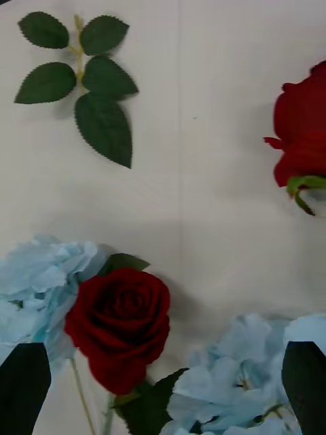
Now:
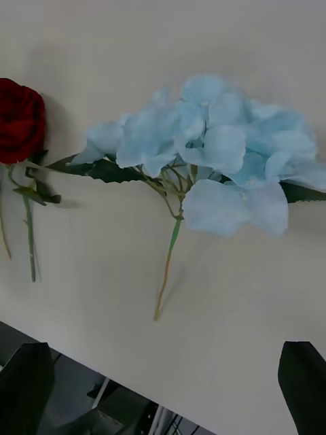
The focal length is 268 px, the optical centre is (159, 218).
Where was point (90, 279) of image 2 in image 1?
out of view
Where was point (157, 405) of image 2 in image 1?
out of view
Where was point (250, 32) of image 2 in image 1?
out of view
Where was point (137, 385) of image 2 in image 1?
out of view
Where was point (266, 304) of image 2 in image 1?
out of view
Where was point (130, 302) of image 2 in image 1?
out of view
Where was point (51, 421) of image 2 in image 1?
out of view
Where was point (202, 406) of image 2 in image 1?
out of view
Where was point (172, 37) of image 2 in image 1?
out of view
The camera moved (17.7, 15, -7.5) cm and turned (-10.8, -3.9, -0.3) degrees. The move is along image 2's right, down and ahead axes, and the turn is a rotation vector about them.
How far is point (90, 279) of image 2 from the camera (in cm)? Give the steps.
In image 1: out of view, so can't triangulate
Estimated depth ≈ 38.2 cm
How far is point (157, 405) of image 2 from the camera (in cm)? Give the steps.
In image 1: out of view, so can't triangulate
Estimated depth ≈ 65.9 cm
